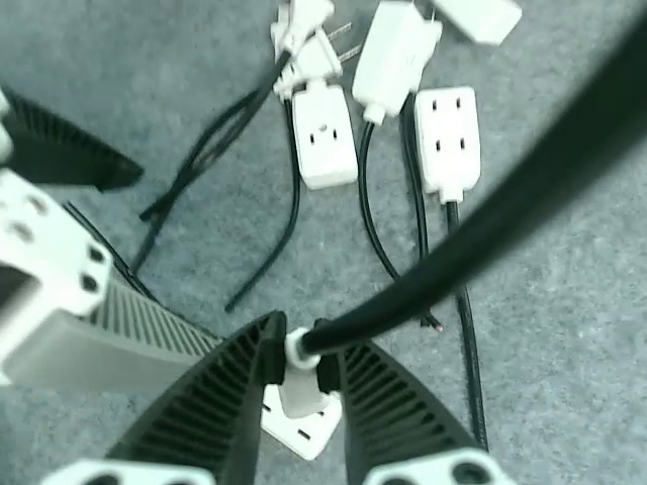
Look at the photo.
The white two-prong plug at (x=295, y=388) — depth?
Options: 12.4 cm | 17.3 cm | 6.3 cm | 8.8 cm
12.4 cm
What's the length of the vector from the white outlet socket at (x=304, y=429) to the white two-prong plug at (x=295, y=388)?
Options: 9.1 cm | 15.2 cm
9.1 cm
Please verify whether the lens is less than 60 cm from the spot at pixel (x=403, y=187).
Options: Yes | No
Yes
Tell me which of the spot at pixel (x=512, y=69) and the white outlet socket at (x=304, y=429) sits nearer to the lens.
Options: the spot at pixel (x=512, y=69) | the white outlet socket at (x=304, y=429)
the white outlet socket at (x=304, y=429)
Can you tell how far the spot at pixel (x=338, y=200) is from the camera?
Options: 4.5 cm | 24.7 cm | 7.9 cm | 14.0 cm
24.7 cm
The spot at pixel (x=602, y=294): less than 10 cm from camera?
Options: No | Yes
No
What distance separates the spot at pixel (x=296, y=142) from the camera?
Options: 10.9 cm | 23.8 cm
23.8 cm
What is the distance between the camera and the spot at pixel (x=540, y=300)?
Options: 22.4 cm | 37.8 cm
22.4 cm
